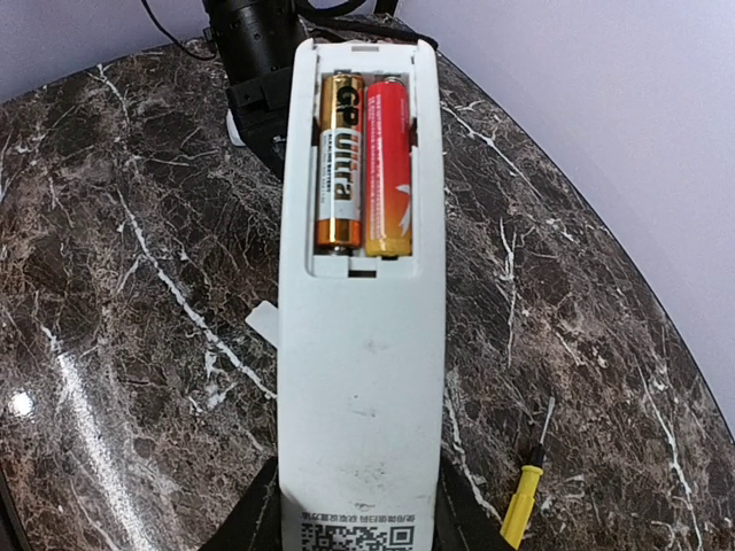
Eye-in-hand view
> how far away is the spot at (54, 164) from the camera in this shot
325 mm.
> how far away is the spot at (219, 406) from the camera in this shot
264 mm.
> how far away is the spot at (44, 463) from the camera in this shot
206 mm.
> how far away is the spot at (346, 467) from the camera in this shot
76 mm.
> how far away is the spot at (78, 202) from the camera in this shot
312 mm.
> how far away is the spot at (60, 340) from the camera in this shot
253 mm.
